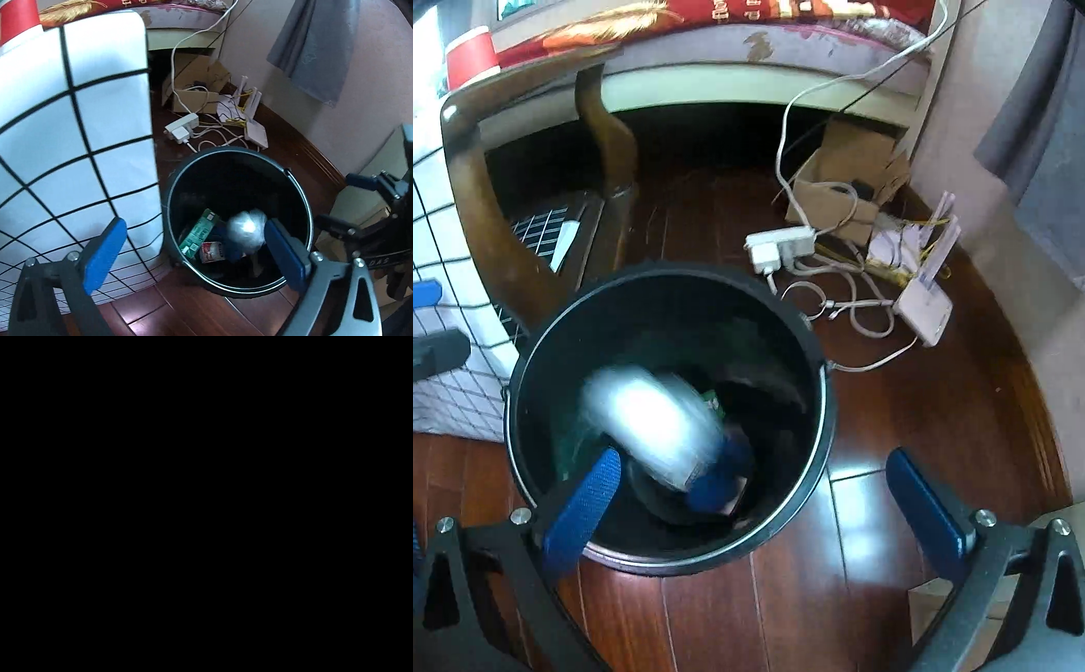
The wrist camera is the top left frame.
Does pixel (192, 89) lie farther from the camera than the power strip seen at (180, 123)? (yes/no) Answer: yes
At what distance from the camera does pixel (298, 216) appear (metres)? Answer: roughly 0.268 metres
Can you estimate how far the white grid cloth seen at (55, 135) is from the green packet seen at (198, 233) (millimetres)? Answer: roughly 370 millimetres
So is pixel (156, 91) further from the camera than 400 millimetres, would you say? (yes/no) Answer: yes
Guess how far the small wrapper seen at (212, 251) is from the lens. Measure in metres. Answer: roughly 0.384 metres
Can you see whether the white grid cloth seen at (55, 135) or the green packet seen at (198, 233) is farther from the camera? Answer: the green packet
